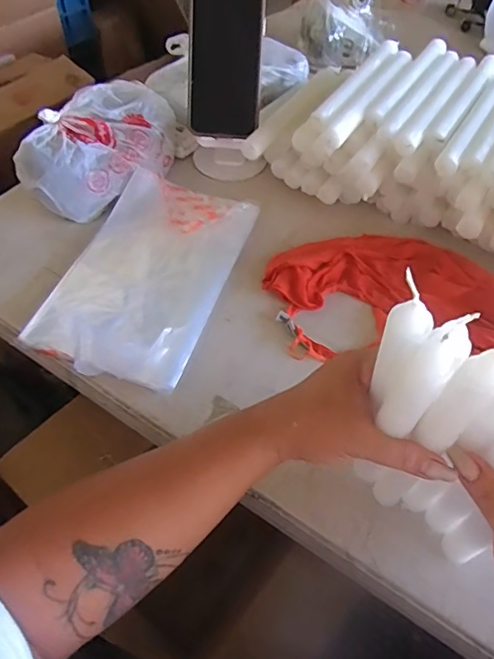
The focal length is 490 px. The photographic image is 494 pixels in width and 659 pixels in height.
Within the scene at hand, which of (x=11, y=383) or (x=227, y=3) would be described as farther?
(x=11, y=383)

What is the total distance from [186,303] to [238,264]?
0.259 ft

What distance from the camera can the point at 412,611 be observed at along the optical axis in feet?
1.18

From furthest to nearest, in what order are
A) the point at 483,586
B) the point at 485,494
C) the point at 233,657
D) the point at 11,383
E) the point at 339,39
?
the point at 11,383 → the point at 339,39 → the point at 233,657 → the point at 483,586 → the point at 485,494

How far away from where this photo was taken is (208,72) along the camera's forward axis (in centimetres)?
57.8

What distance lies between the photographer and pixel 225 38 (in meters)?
0.57

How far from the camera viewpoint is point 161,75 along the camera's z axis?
0.72m

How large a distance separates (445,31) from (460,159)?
1.996ft

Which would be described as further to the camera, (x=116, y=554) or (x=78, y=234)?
(x=78, y=234)

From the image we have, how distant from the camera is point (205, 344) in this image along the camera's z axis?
0.48m

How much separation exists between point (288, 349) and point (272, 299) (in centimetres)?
6.1

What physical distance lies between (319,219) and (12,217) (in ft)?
1.18

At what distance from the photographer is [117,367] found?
43.0 centimetres

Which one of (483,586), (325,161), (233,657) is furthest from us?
(233,657)

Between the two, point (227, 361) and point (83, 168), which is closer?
point (227, 361)

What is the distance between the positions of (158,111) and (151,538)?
1.622 feet

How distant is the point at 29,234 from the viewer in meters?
0.57

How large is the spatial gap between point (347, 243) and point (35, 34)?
1.77 meters

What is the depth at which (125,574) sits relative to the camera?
0.989ft

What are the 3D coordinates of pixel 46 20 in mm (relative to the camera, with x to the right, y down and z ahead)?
(-703, -1086, 1782)

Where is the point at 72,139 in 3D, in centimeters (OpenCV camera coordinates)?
(-19.8, -21.6, 57.5)

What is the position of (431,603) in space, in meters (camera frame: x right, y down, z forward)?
(0.133, 0.198, 0.348)

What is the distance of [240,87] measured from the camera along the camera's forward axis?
0.58m
